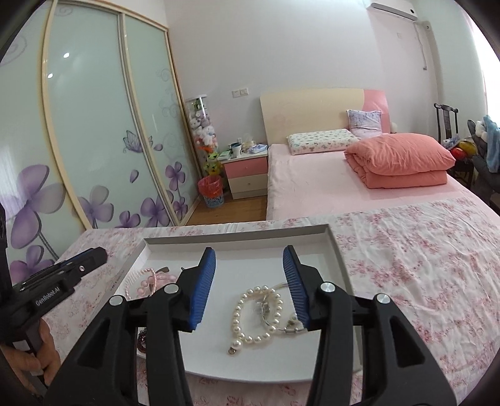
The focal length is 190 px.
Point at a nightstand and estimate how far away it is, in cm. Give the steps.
Position in the image: (245, 171)
Edge pixels: (243, 153), (249, 197)
Size in pixels = √((249 - 243)² + (197 - 153)²) = 44 px
Actual size ≈ 47.8 cm
Depth = focal length · actual size / size in pixels = 190 · 47.8 / 44 = 206.4 cm
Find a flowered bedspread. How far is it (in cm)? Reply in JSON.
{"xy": [410, 259], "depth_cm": 19.9}
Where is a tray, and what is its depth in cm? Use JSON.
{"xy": [249, 258], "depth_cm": 28.5}
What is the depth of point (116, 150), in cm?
107.3
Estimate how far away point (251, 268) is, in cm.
26.8
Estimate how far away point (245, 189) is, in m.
2.049
